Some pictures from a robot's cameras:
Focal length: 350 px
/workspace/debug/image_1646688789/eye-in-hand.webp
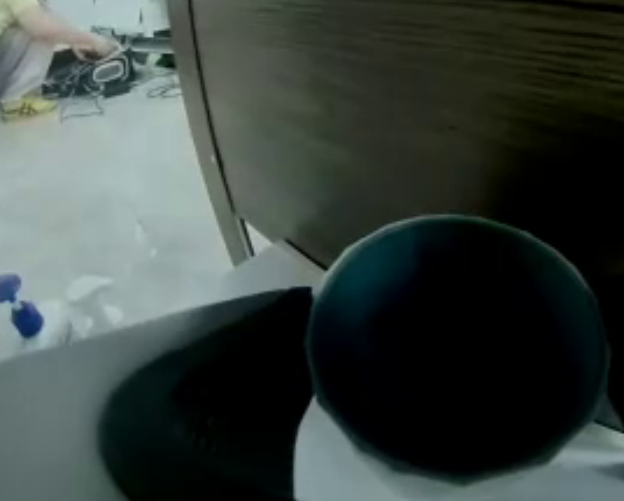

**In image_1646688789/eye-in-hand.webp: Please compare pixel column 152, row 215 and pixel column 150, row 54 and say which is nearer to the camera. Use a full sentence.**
For pixel column 152, row 215 versus pixel column 150, row 54, closer to the camera is pixel column 152, row 215.

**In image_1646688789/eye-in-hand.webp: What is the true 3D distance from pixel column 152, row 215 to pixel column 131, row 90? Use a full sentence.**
In the real scene, pixel column 152, row 215 and pixel column 131, row 90 are separated by 1.03 m, point to point.

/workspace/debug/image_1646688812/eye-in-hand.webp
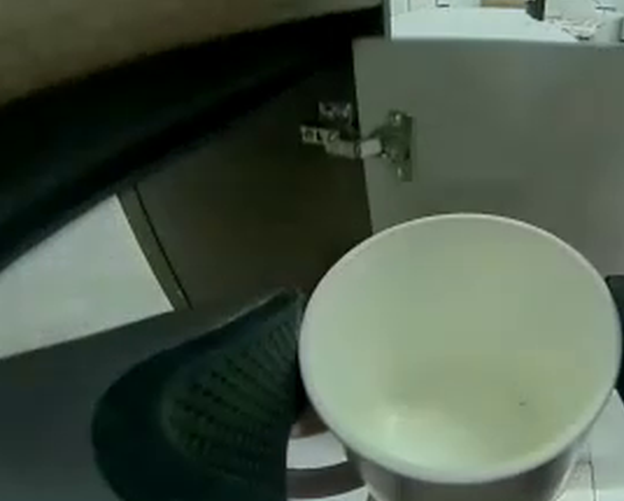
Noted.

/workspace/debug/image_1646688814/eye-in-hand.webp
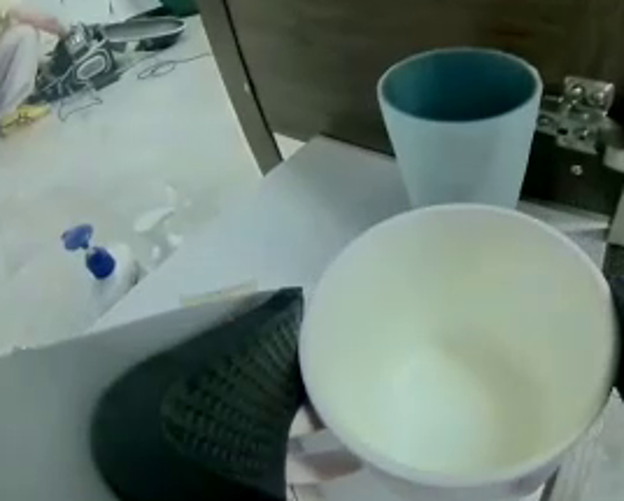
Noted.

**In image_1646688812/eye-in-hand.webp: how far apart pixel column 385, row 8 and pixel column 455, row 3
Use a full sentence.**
A straight line from pixel column 385, row 8 to pixel column 455, row 3 would be 4.85 m long.

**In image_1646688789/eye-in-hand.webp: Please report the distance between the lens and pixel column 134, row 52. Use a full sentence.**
The distance from the camera to pixel column 134, row 52 is 1.61 m.

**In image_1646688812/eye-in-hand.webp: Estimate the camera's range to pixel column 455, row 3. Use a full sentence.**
Pixel column 455, row 3 has a depth from the camera of 3.61 m.

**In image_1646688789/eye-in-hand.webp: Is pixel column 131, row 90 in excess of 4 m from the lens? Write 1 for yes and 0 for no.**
0

